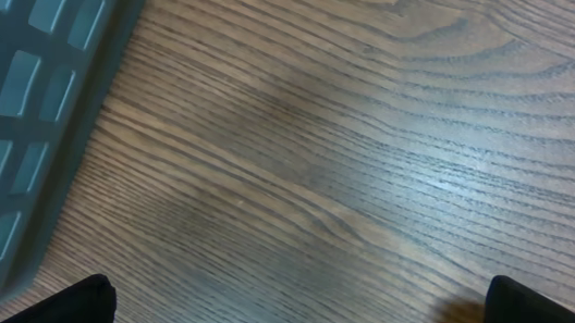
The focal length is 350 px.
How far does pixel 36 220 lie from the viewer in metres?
0.188

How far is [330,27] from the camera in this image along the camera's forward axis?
202 millimetres

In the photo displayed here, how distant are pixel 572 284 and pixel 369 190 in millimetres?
118

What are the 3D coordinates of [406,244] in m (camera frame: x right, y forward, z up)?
(0.066, 0.193, -0.046)

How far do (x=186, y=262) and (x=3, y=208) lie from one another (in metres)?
0.092

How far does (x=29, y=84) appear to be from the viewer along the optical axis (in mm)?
145

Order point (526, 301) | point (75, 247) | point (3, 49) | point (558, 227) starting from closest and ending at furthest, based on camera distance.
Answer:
point (526, 301)
point (3, 49)
point (558, 227)
point (75, 247)

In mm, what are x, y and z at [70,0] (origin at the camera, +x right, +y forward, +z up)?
(-89, 148, 66)

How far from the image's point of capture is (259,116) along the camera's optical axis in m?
0.205

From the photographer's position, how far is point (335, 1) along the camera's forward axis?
202 mm

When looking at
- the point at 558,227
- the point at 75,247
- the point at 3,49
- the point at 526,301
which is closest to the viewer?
the point at 526,301

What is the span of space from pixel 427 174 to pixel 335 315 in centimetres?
9.4

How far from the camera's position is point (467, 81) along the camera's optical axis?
0.629 feet

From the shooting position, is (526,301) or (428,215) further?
(428,215)

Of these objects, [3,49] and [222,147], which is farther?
[222,147]

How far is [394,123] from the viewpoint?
0.196 m

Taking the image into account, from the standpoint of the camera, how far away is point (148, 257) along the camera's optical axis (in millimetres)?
211

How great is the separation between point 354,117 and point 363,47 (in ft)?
0.132

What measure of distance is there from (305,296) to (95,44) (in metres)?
0.171

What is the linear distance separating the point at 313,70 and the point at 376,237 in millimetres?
101

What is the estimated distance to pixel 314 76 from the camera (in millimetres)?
202

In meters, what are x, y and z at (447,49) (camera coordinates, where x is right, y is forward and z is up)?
(0.088, 0.194, 0.062)

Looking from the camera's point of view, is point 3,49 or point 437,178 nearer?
point 3,49
